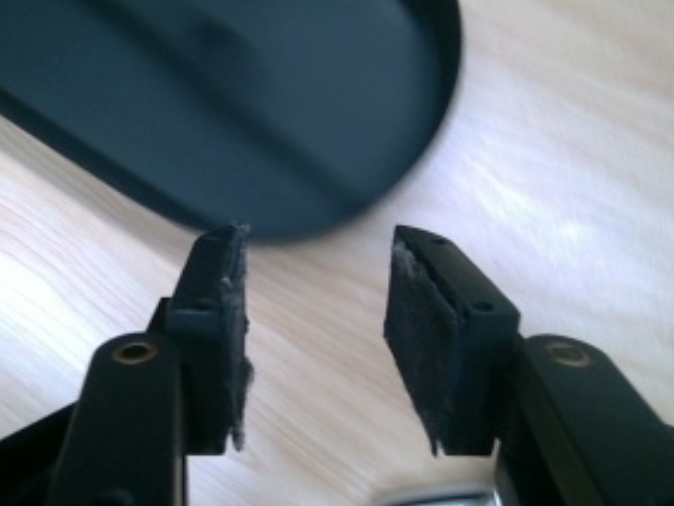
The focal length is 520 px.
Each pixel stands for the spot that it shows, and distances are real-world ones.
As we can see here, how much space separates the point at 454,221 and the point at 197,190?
0.358 feet

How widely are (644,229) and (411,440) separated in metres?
0.131

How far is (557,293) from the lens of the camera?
0.228 m

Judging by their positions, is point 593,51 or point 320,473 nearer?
point 320,473

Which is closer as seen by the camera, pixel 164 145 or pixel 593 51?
pixel 164 145

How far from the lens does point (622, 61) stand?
241 millimetres

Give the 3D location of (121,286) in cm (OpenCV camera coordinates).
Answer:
(-9.2, 1.4, 21.2)

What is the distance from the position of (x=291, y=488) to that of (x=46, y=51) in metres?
0.215

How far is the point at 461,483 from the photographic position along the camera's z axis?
21.6cm

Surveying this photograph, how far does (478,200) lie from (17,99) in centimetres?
20.5

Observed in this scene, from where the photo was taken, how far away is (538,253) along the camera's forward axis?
0.750ft

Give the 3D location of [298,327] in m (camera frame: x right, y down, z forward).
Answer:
(-0.017, 0.031, 0.217)

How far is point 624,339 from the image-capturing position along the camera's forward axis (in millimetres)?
228

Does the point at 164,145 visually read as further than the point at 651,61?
No

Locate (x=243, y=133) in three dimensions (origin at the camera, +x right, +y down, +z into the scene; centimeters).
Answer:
(-4.0, -5.1, 22.0)

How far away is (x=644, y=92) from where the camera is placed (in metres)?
0.240

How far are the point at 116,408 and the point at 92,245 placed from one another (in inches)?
6.92

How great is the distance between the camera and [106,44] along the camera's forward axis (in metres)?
0.219

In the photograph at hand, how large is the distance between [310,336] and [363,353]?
0.023m

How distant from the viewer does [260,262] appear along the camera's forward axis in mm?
218

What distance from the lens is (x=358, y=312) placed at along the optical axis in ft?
0.720
